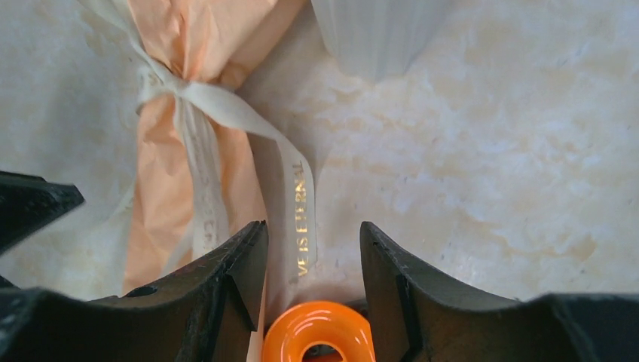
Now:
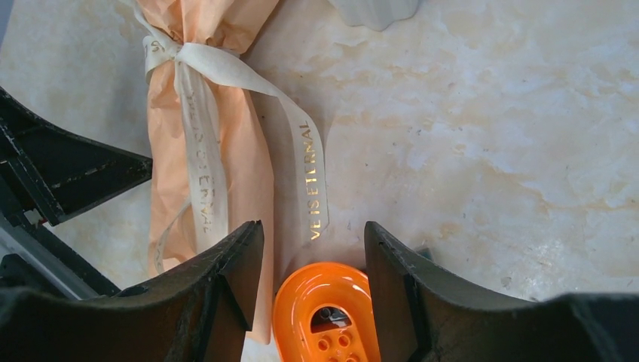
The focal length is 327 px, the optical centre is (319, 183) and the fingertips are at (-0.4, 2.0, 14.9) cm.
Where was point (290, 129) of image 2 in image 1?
[282, 166]
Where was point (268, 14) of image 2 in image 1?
[266, 54]
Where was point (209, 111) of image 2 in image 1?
[212, 152]
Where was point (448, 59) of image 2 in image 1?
[433, 117]
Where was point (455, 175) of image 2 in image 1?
[436, 220]
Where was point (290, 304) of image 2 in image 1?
[280, 343]
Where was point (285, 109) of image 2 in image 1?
[280, 148]
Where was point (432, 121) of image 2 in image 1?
[417, 171]
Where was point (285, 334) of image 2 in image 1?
out of view
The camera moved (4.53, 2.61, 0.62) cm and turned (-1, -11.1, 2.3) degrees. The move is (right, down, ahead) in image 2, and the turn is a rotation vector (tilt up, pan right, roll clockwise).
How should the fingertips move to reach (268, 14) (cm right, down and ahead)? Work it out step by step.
Match in image 1: (266, 54)
Lens distortion: small
With the camera's turn undone = (266, 54) rotated by (1, 11.1, -2.3) degrees = (324, 50)
Shift in x = 324 - 268 = 56 px
Pixels from centre = 324 - 319 = 5 px
Depth = (focal length * move right - pixels from centre * move ahead) / shift = (327 * 4.53 - 5 * 0.62) / 56 = (1481.31 - 3.1) / 56 = 1478.21 / 56 = 26.4 cm
Right of the camera = (x - centre x) * depth / focal length = (268 - 319) * 26.4 / 327 = -4.1 cm
Down from the camera = (y - centre y) * depth / focal length = (14 - 183) * 26.4 / 327 = -13.6 cm
Offset = (right, down, depth) - fingertips = (-4.1, -13.6, 26.4) - (-0.4, 2.0, 14.9) = (-3.7, -15.6, 11.5) cm
If I closed now, would that point be between the fingertips? no
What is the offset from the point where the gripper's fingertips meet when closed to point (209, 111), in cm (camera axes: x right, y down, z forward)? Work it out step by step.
Match in image 1: (212, 152)
Lens distortion: small
With the camera's turn undone = (212, 152) rotated by (1, 11.1, -2.3) degrees = (277, 151)
Shift in x = 277 - 209 = 68 px
Pixels from centre = 277 - 319 = -42 px
Depth = (focal length * move right - pixels from centre * move ahead) / shift = (327 * 4.53 - (-42) * 0.62) / 68 = (1481.31 - (-26.04)) / 68 = 1507.35 / 68 = 22.2 cm
Right of the camera = (x - centre x) * depth / focal length = (209 - 319) * 22.2 / 327 = -7.5 cm
Down from the camera = (y - centre y) * depth / focal length = (111 - 183) * 22.2 / 327 = -4.9 cm
Offset = (right, down, depth) - fingertips = (-7.5, -4.9, 22.2) - (-0.4, 2.0, 14.9) = (-7.1, -6.9, 7.3) cm
If I closed now, would that point be between the fingertips? no
